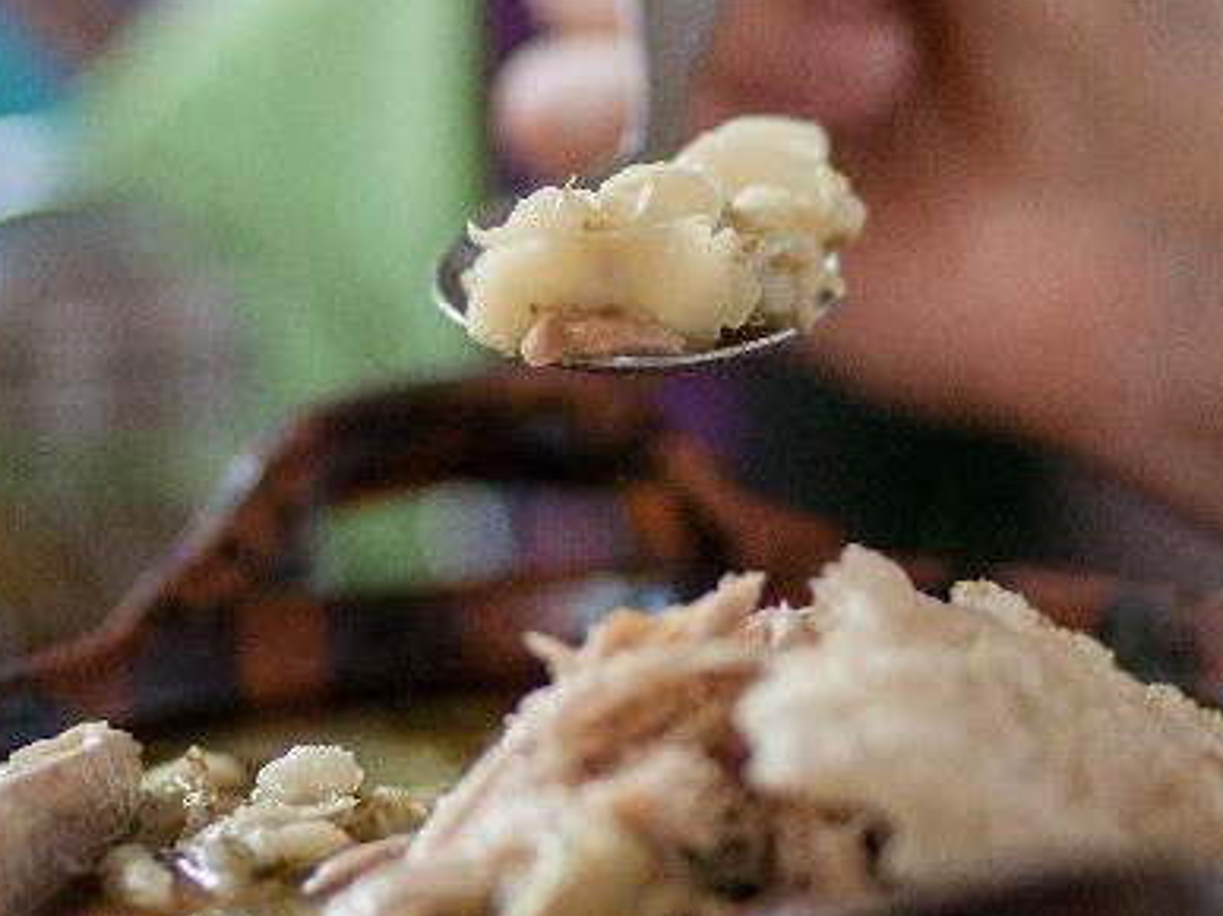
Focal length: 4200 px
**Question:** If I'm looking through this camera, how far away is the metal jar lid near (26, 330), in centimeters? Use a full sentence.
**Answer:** The metal jar lid near (26, 330) has a depth from the camera of 57.1 centimeters.

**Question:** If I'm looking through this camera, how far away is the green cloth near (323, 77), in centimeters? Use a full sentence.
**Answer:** The green cloth near (323, 77) has a depth from the camera of 61.8 centimeters.

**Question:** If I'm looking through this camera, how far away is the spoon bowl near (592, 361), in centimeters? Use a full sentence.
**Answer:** The spoon bowl near (592, 361) has a depth from the camera of 40.7 centimeters.

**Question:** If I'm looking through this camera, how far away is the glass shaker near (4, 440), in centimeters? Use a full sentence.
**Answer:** The glass shaker near (4, 440) has a depth from the camera of 57.2 centimeters.

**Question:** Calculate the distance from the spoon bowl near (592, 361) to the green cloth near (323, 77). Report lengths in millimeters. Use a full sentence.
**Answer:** The actual distance between the spoon bowl near (592, 361) and the green cloth near (323, 77) is close to 218 millimeters.

